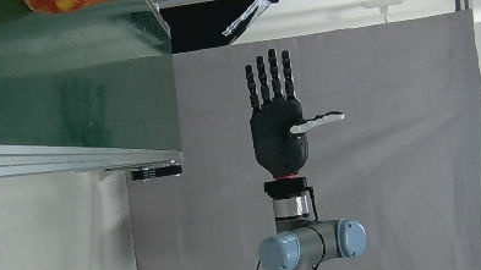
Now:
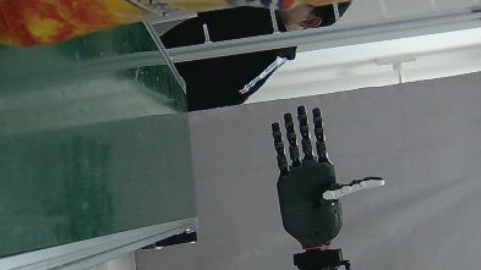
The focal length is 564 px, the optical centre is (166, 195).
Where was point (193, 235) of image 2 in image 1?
[179, 168]
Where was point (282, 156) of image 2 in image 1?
[254, 96]
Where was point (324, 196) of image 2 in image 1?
[291, 130]
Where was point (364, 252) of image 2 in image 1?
[336, 183]
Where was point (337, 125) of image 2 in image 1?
[313, 65]
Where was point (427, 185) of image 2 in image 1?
[395, 121]
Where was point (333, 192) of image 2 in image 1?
[299, 126]
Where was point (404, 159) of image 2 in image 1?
[374, 97]
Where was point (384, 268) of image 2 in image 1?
[354, 198]
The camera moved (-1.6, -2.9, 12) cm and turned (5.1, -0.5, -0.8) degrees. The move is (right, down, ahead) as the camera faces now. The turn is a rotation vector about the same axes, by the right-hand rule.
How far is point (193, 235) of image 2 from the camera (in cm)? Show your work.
Same point in image 1: (179, 168)
Lens distortion: small
Without the rotation = (179, 168) rotated by (-5.1, 0.5, 0.8) degrees = (184, 218)
Shift in y = 218 - 235 = -17 px
Pixels from centre = 218 - 195 = 23 px
Depth = (focal length · move down - pixels from centre · move ahead) / shift = (564 · (-2.9) - 23 · 12) / (-17) = (-1635.6 - 276) / (-17) = -1911.6 / (-17) = 112.4 cm
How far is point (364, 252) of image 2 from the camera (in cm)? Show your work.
Same point in image 1: (336, 183)
Lens distortion: small
Without the rotation = (336, 183) rotated by (-5.1, 0.5, 0.8) degrees = (342, 236)
Shift in x = 342 - 364 = -22 px
Pixels from centre = 342 - 166 = 176 px
Depth = (focal length · move right - pixels from centre · move ahead) / shift = (564 · (-1.6) - 176 · 12) / (-22) = (-902.4 - 2112) / (-22) = -3014.4 / (-22) = 137.0 cm
